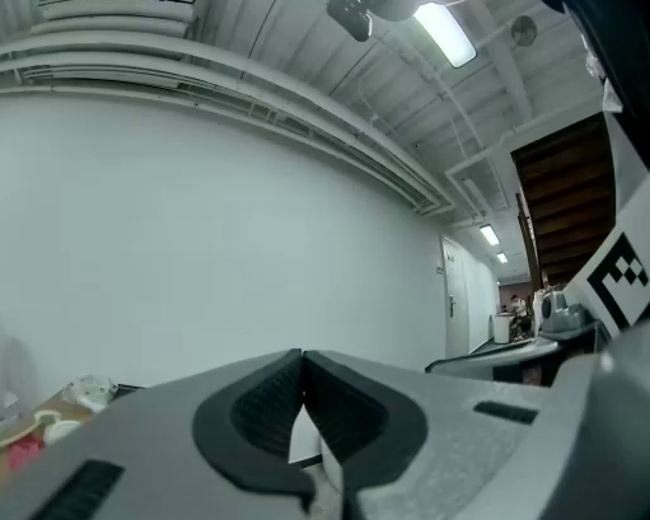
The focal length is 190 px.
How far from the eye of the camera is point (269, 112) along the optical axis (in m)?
1.251

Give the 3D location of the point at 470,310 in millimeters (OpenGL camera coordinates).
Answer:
(2554, -877, -2945)

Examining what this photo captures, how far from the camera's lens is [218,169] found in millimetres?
1048

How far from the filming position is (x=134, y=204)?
736 millimetres

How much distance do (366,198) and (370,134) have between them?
60.2 cm

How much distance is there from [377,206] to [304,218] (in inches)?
34.75

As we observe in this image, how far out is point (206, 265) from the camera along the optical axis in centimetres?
94.5

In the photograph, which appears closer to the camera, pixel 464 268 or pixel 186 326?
pixel 186 326

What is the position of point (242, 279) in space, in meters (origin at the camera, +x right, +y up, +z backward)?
(-0.481, -0.113, -1.051)

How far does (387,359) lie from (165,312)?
5.834 ft

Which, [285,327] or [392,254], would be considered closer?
[285,327]

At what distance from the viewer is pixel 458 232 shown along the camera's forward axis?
123.73 inches

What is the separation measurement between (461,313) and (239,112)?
3.797 metres

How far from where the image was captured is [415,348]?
1929 millimetres

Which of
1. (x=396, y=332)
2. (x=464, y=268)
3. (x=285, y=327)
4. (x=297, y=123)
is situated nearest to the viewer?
(x=285, y=327)

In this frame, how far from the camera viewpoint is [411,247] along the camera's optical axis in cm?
213.7

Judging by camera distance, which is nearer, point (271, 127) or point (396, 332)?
point (271, 127)

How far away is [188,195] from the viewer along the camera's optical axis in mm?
927

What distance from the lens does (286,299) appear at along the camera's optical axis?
3.920 feet

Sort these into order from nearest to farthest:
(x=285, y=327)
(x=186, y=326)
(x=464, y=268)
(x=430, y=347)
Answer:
1. (x=186, y=326)
2. (x=285, y=327)
3. (x=430, y=347)
4. (x=464, y=268)

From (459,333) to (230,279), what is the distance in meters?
3.315

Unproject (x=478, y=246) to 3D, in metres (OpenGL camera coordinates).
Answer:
(3.433, 0.308, -3.739)

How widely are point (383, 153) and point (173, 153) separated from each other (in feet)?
5.647
